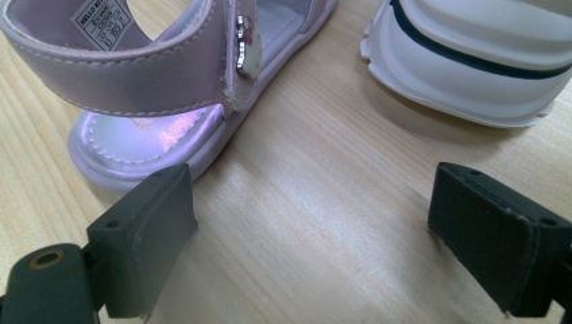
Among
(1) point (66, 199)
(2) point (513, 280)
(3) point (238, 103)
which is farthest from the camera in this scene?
(1) point (66, 199)

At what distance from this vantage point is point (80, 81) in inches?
2.39

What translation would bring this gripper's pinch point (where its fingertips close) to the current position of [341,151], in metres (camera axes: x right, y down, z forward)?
(0.013, -0.010, 0.002)

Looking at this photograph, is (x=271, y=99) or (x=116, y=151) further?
(x=271, y=99)

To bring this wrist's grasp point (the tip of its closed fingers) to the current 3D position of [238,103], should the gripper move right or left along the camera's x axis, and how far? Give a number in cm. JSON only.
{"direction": "left", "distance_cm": 2.2}

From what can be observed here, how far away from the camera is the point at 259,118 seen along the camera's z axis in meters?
0.123

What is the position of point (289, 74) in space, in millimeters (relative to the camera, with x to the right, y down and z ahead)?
(2, -40, 134)

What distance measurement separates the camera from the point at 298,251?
3.82 inches

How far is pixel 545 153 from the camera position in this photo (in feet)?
0.370

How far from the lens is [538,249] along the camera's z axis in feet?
0.185

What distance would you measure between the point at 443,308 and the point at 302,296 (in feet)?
0.139

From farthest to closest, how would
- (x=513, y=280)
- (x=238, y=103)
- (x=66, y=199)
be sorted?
(x=66, y=199) > (x=238, y=103) > (x=513, y=280)

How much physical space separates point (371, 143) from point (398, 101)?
0.025 meters

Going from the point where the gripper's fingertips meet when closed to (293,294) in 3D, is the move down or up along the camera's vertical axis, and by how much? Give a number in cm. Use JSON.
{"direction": "down", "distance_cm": 3.5}

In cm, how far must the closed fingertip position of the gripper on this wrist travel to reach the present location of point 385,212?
3.0

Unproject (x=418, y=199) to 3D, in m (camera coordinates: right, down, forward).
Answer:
(0.048, 0.013, 0.105)

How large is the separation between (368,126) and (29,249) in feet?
0.425

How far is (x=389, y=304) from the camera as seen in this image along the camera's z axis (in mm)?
89

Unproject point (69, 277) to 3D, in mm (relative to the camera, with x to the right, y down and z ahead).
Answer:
(-37, 20, 49)

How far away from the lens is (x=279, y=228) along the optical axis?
10.1cm

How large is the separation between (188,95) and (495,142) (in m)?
0.116

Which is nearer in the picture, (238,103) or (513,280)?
(513,280)

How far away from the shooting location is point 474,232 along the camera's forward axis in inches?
2.80

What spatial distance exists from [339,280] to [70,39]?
107mm

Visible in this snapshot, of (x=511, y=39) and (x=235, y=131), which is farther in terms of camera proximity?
(x=235, y=131)

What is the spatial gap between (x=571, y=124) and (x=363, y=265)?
0.106 m

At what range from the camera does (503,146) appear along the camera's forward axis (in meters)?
0.114
